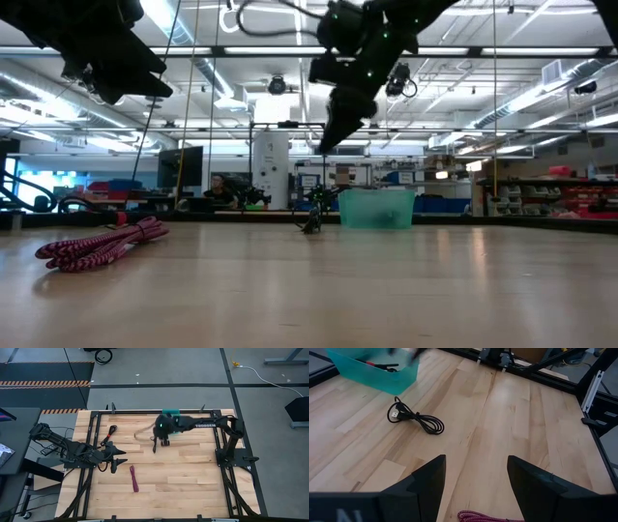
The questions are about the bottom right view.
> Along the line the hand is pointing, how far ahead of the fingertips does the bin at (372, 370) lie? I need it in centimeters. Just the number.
29.2
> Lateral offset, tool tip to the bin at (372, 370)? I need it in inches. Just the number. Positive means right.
-8.8
